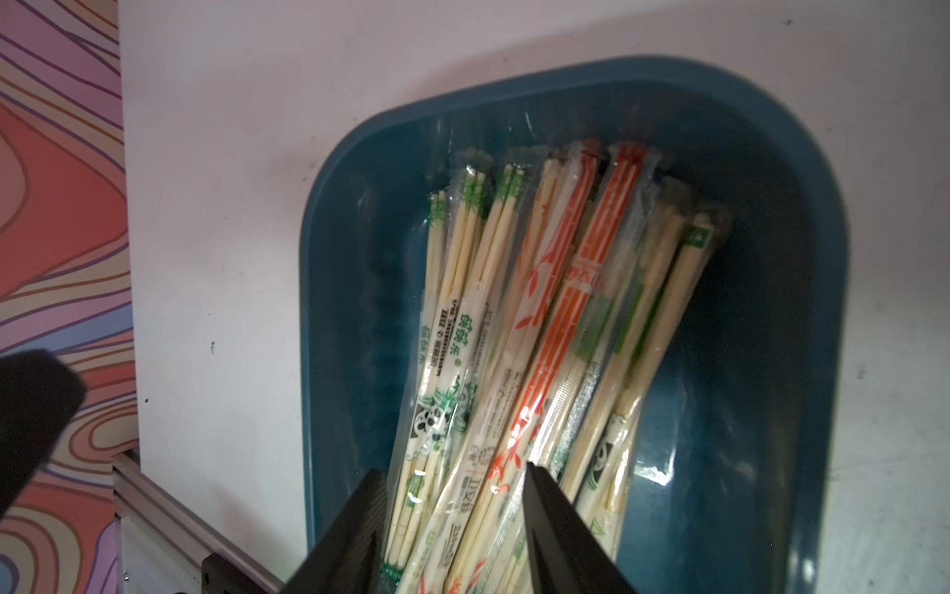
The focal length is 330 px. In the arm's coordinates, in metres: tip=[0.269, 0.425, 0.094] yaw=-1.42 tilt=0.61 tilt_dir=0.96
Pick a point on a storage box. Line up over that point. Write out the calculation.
Storage box: pixel (335, 287)
Going straight down, the gripper lands at: (527, 408)
Offset right in the picture ≈ -0.087 m
Offset up in the picture ≈ 0.051 m
Picture right, in the arm's axes = (cos(yaw), sin(yaw)) = (cos(-1.42), sin(-1.42)) = (0.150, -0.989)
Picture up, in the arm's axes = (-sin(yaw), cos(yaw)) = (0.989, 0.150)
Move = offset right · picture right + offset up · picture up = -0.087 · (0.150, -0.989) + 0.051 · (0.989, 0.150) = (0.037, 0.094) m
Target = tip + move = (0.269, 0.425) + (0.037, 0.094) = (0.306, 0.519) m
Distance to move = √(0.037² + 0.094²) = 0.101 m
Already lined up (within 0.02 m)? 0.101 ≥ 0.02, so no
